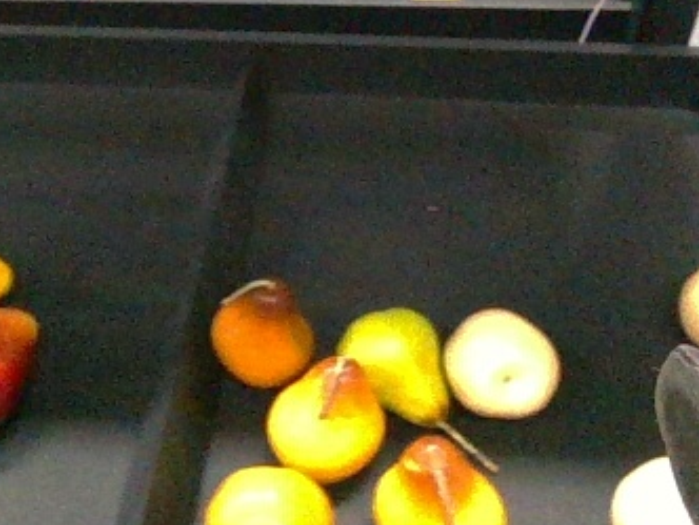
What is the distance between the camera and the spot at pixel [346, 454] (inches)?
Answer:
22.1
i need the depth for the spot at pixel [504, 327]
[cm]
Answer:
63.8
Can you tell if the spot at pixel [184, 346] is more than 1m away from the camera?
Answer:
No.
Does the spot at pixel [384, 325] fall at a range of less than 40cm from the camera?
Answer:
No.
